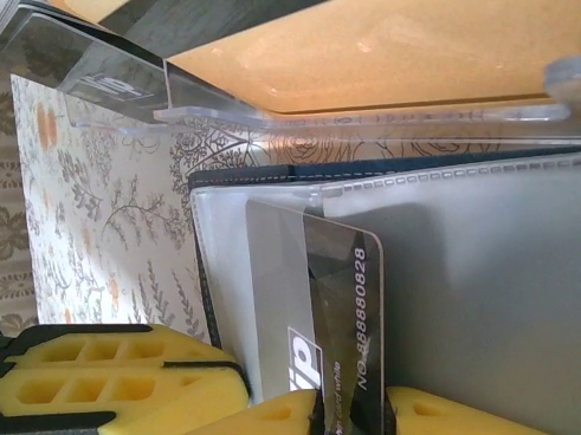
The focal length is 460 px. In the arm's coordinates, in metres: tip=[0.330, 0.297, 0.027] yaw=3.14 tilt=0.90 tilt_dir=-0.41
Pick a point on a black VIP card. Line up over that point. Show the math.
Black VIP card: at (336, 293)
Where the gripper would land: (353, 409)
Error right in the picture ≈ 0.000 m
Error up in the picture ≈ 0.025 m
Picture right, in the arm's axes = (cos(yaw), sin(yaw)) = (cos(3.14), sin(3.14)) = (-1.000, 0.002)
Picture up, in the arm's axes = (-sin(yaw), cos(yaw)) = (-0.002, -1.000)
Move = error right · picture right + error up · picture up = 0.000 · (-1.000, 0.002) + 0.025 · (-0.002, -1.000) = (0.000, -0.025) m
Target = tip + move = (0.330, 0.297) + (0.000, -0.025) = (0.330, 0.272) m
Distance to move = √(0.000² + (-0.025)²) = 0.025 m
Lined up before the move (within 0.02 m)? 0.025 ≥ 0.02, so no
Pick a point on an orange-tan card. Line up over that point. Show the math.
Orange-tan card: at (463, 38)
Where the gripper would land: (353, 409)
Error right in the picture ≈ 0.035 m
Error up in the picture ≈ 0.062 m
Picture right, in the arm's axes = (cos(yaw), sin(yaw)) = (cos(3.14), sin(3.14)) = (-1.000, 0.002)
Picture up, in the arm's axes = (-sin(yaw), cos(yaw)) = (-0.002, -1.000)
Move = error right · picture right + error up · picture up = 0.035 · (-1.000, 0.002) + 0.062 · (-0.002, -1.000) = (-0.035, -0.062) m
Target = tip + move = (0.330, 0.297) + (-0.035, -0.062) = (0.295, 0.235) m
Distance to move = √((-0.035)² + (-0.062)²) = 0.071 m
Lined up before the move (within 0.02 m)? 0.071 ≥ 0.02, so no
